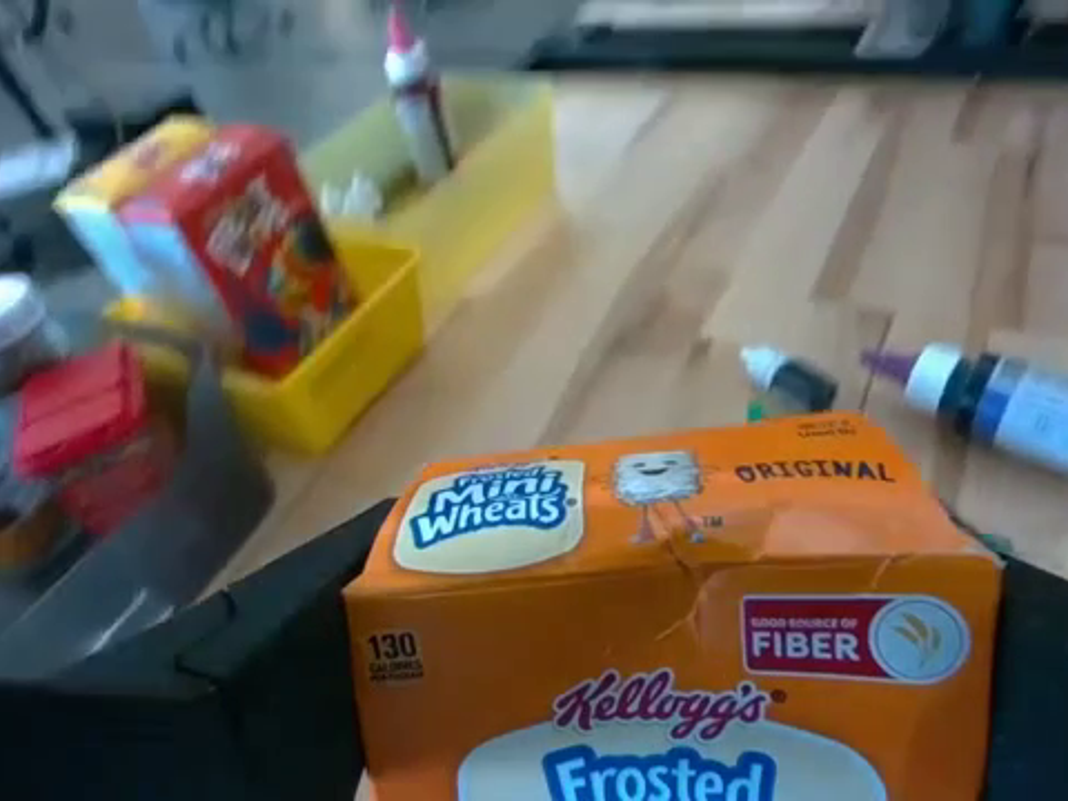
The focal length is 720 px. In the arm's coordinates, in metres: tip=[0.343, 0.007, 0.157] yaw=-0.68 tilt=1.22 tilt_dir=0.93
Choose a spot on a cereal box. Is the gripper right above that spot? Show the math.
Cereal box: pixel (677, 624)
Where the gripper would land: (638, 532)
Error right in the picture ≈ 0.003 m
Error up in the picture ≈ -0.029 m
Picture right, in the arm's axes = (cos(yaw), sin(yaw)) = (cos(-0.68), sin(-0.68)) = (0.778, -0.629)
Picture up, in the arm's axes = (-sin(yaw), cos(yaw)) = (0.629, 0.778)
Move = error right × picture right + error up × picture up = 0.003 × (0.778, -0.629) + (-0.029) × (0.629, 0.778) = (-0.016, -0.024) m
Target = tip + move = (0.343, 0.007) + (-0.016, -0.024) = (0.327, -0.017) m
Length of the move = √((-0.016)² + (-0.024)²) = 0.029 m
Lined up (within 0.02 m)? 0.029 ≥ 0.02, so no
